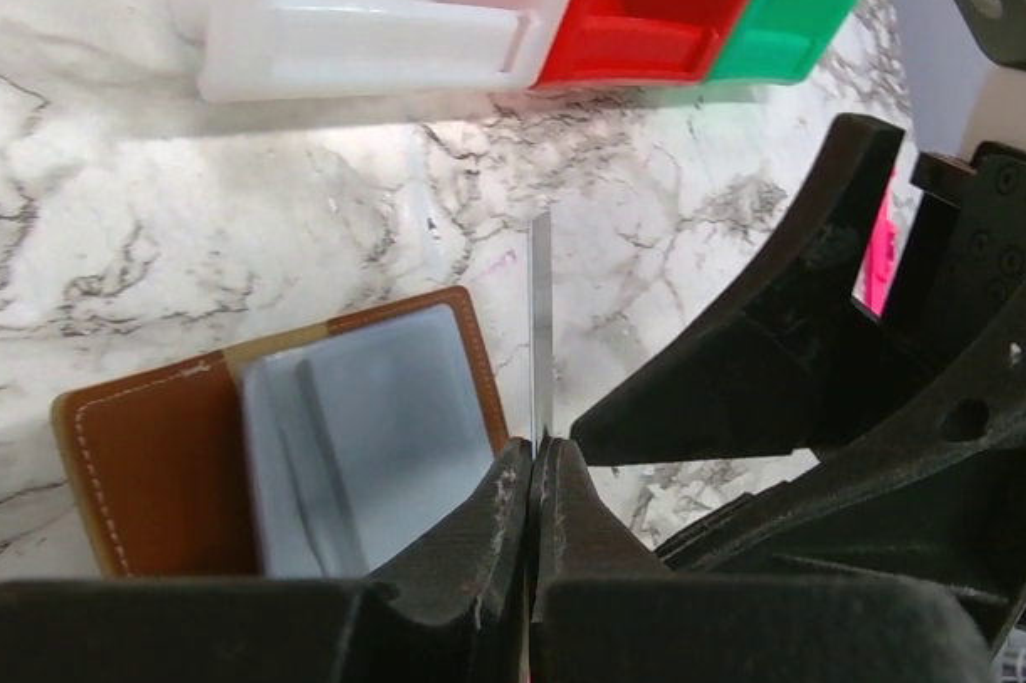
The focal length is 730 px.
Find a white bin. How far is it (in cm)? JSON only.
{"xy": [316, 22], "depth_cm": 19.2}
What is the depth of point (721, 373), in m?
0.204
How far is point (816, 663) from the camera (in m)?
0.032
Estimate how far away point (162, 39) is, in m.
0.203
